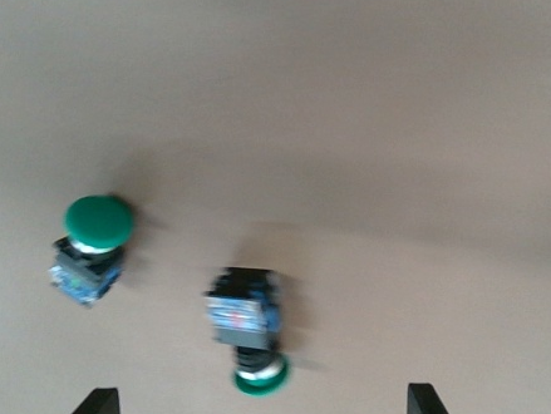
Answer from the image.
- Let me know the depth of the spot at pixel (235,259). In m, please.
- Approximately 0.296 metres.
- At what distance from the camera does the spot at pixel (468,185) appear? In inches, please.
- Estimated at 8.5 inches.
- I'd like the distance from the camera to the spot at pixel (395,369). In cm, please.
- Approximately 29.6 centimetres.
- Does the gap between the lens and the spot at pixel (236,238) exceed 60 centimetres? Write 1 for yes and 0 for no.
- 0
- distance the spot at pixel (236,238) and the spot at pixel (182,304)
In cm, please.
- Approximately 8.1 centimetres.
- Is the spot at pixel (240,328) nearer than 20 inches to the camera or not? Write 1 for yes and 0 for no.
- 1
